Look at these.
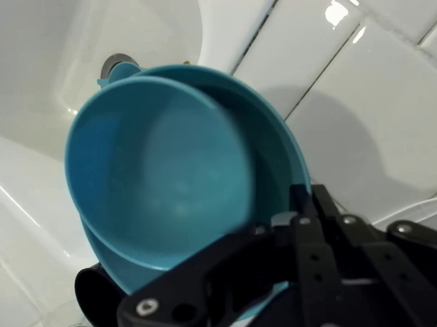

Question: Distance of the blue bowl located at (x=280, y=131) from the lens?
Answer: Maybe 16.6 cm.

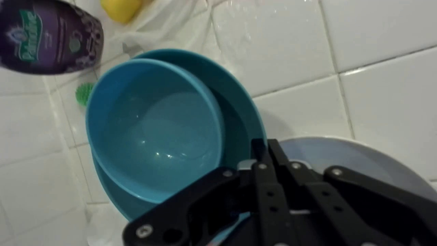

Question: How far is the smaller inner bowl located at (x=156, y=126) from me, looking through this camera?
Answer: The smaller inner bowl located at (x=156, y=126) sits about 19.2 cm away.

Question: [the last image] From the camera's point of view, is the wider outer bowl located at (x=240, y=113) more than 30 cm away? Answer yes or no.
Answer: No.

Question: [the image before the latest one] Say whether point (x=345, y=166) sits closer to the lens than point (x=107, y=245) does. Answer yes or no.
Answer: No.

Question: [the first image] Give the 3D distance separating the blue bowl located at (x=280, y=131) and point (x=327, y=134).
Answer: Roughly 8.7 cm in a straight line.

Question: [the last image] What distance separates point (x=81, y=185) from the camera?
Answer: 47.5 cm or so.

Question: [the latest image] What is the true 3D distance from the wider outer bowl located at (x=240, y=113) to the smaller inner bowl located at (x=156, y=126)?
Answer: approx 6.6 cm

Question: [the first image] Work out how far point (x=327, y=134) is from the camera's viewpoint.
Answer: About 23.9 cm.

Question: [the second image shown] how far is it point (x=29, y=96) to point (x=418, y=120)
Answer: 55.7 cm or so.

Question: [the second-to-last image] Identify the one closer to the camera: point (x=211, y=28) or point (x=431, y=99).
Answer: It's point (x=431, y=99).

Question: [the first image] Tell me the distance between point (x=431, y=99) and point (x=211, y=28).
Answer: Best guess: 16.6 cm.

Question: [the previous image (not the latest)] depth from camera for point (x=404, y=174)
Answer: 21.6 cm.

